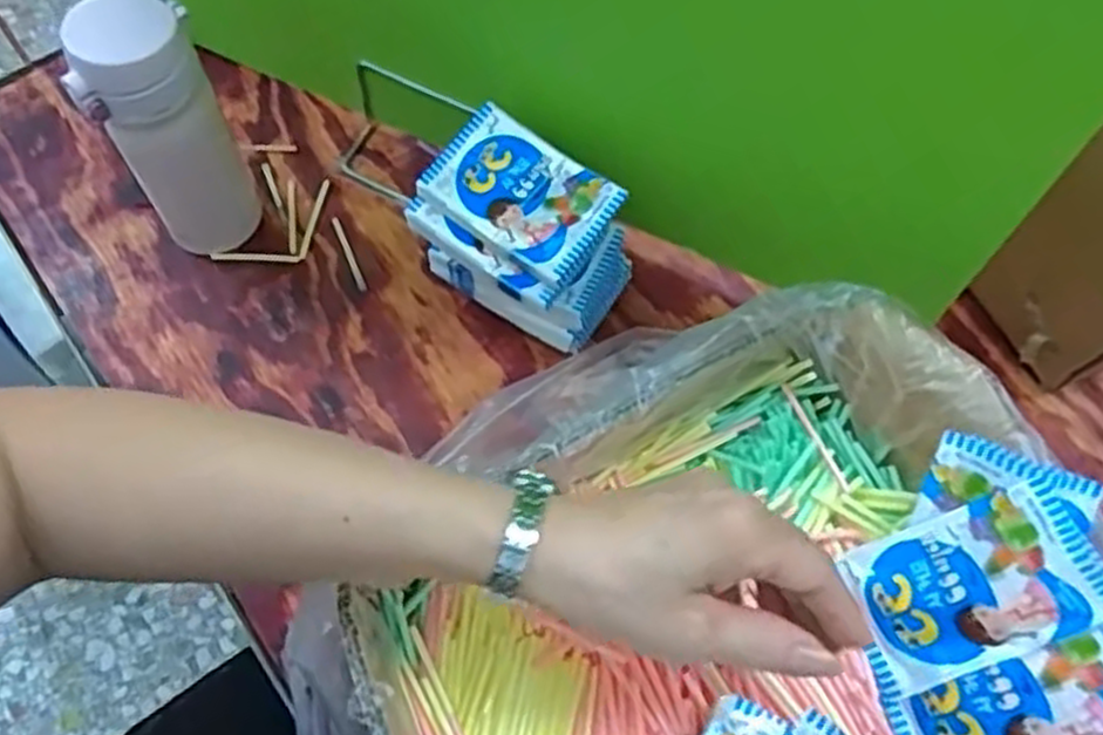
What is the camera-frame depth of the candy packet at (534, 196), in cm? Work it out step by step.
Edge pixels: (446, 146), (597, 244)
Actual size parallel to the image plane ≈ 10.7 cm
Size in pixels = √((597 - 446)² + (244 - 146)²) = 180 px
Focal length ≈ 910 px
Depth = focal length × actual size / size in pixels = 910 × 10.7 / 180 = 54.1 cm
